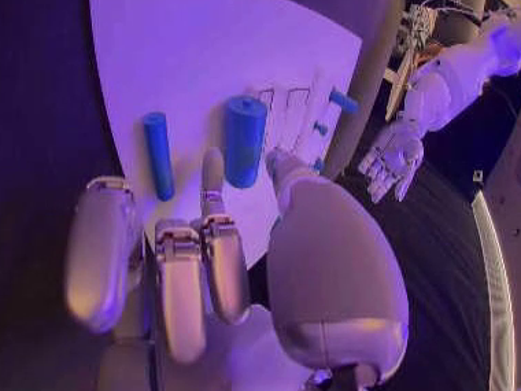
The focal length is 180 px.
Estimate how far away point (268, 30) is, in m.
0.13
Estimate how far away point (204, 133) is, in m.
0.14
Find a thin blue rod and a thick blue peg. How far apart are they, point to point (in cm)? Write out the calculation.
Thin blue rod: at (159, 157), depth ~ 10.3 cm
Thick blue peg: at (246, 140), depth ~ 13.4 cm
Gap across the image ~ 5.4 cm
Depth gap = 13.4 - 10.3 = 3.1 cm
Total distance = sqrt(gap across the image**2 + depth gap**2) = sqrt(5.4**2 + 3.1**2) = 6.2 cm
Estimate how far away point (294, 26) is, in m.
0.14
